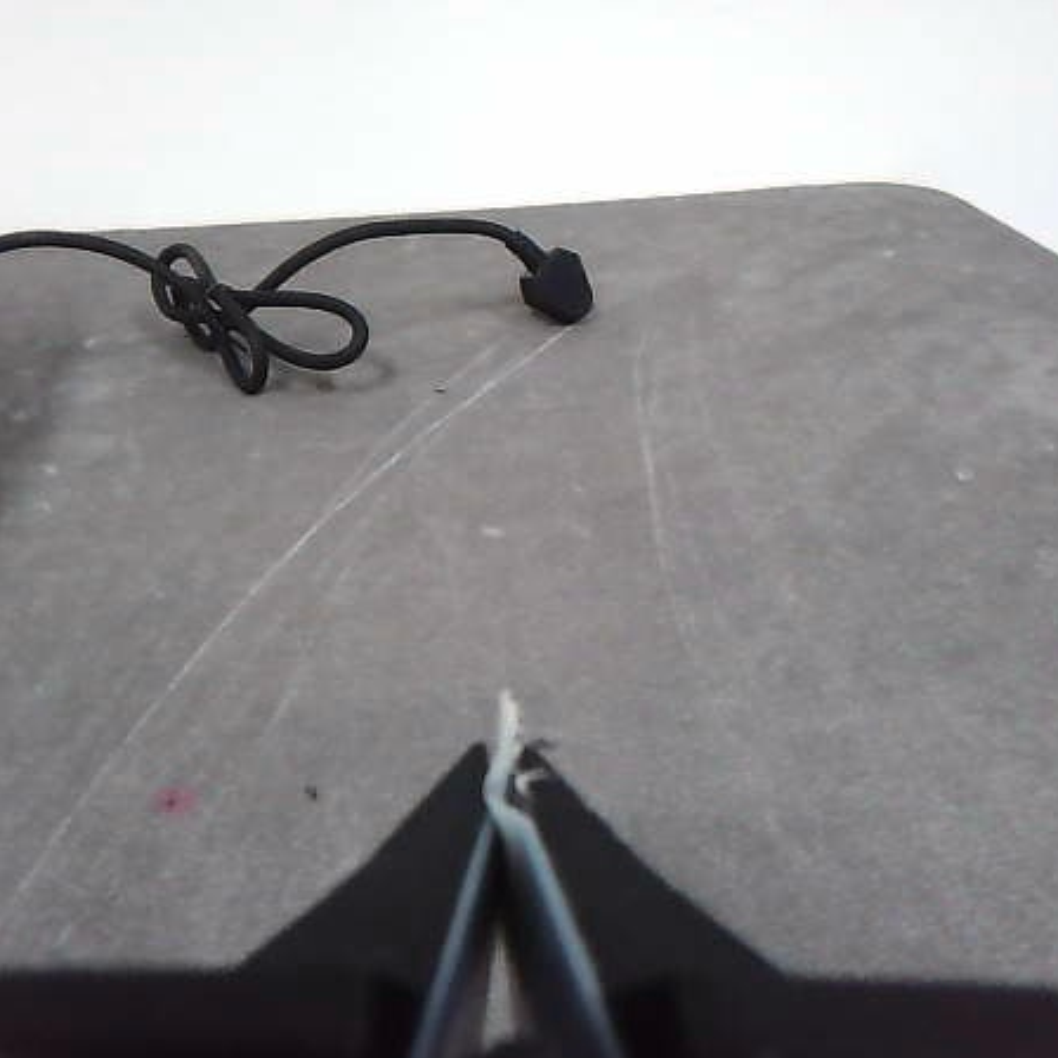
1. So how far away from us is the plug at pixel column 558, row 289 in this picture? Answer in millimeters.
The plug at pixel column 558, row 289 sits about 549 mm away.
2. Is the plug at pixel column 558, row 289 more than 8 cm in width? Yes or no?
No
